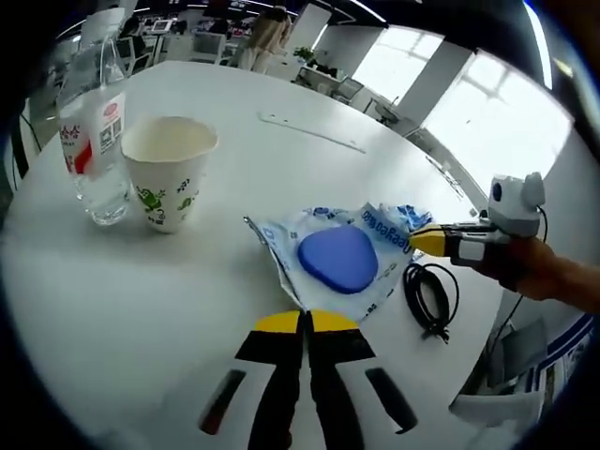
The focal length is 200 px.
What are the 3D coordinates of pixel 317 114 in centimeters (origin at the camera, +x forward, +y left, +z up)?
(53.1, -3.4, 32.5)

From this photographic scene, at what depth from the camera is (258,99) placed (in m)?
0.427

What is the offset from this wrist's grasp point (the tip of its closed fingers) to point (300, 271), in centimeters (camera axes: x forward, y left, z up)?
(3.3, 0.2, 1.2)

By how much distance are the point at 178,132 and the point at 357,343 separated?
0.593 feet

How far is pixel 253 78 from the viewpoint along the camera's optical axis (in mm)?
586

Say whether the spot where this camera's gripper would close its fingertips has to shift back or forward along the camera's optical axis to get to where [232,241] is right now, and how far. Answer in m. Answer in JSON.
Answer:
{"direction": "forward", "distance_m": 0.043}

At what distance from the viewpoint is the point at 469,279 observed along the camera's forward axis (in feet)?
1.132

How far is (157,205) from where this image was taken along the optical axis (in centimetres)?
11.1

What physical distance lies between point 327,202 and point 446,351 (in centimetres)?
28.3

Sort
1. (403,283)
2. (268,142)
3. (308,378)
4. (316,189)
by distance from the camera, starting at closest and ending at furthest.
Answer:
(308,378) < (403,283) < (316,189) < (268,142)

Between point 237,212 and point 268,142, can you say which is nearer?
point 237,212

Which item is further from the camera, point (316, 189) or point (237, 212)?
point (316, 189)

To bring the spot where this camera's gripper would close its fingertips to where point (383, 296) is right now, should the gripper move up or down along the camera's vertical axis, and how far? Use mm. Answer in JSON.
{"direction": "down", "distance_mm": 28}

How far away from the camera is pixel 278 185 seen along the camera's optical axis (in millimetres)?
243

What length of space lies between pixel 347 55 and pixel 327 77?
7.016 feet

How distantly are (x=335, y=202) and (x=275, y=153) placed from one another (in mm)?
117

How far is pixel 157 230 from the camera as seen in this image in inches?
5.27

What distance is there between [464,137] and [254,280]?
9.206 feet

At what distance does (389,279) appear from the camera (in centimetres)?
20.3

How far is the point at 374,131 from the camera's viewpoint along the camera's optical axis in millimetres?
759

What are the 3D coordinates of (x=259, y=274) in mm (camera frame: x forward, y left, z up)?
(159, 39, -42)

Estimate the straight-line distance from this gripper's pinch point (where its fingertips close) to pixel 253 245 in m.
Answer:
0.074

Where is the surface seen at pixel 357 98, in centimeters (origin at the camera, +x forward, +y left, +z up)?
(261.7, -81.9, 197.2)

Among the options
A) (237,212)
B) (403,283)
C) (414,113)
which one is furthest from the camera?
(414,113)

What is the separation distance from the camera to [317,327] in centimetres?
8.7

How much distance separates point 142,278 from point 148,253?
22 mm

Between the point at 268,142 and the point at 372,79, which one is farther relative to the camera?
the point at 372,79
